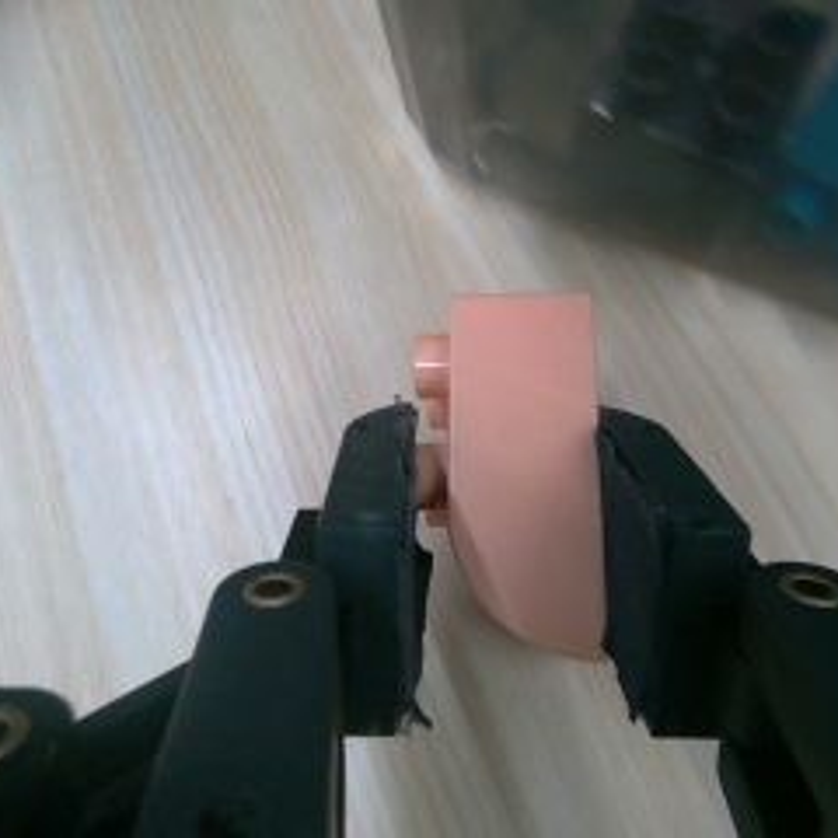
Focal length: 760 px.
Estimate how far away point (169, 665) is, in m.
0.126
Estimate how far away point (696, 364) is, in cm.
13.8
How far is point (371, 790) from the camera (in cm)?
11.9
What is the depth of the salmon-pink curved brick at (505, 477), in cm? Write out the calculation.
Real span ≈ 1.8 cm
Edges: (448, 481), (594, 473)
Span in pixels = sqrt((594 - 448)^2 + (481 - 473)^2) = 146 px
Depth = focal length * real span / span in pixels = 760 * 1.8 / 146 = 9.4 cm
